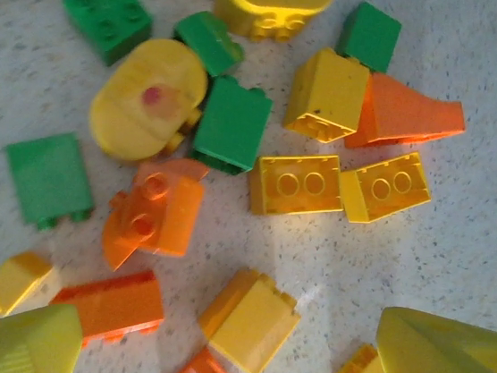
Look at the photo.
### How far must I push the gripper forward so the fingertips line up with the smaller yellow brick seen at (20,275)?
Estimated 4.5 centimetres.

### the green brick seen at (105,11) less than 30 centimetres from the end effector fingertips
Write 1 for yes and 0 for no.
1

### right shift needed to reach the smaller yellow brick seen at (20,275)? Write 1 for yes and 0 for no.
0

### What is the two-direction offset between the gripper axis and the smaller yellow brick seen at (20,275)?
You'd move 8.7 centimetres to the left and 2.2 centimetres down.

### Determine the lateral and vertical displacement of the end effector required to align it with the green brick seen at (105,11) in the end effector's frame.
To line the gripper up with the green brick seen at (105,11) in its own frame, it should move 6.2 centimetres to the left and 7.7 centimetres up.

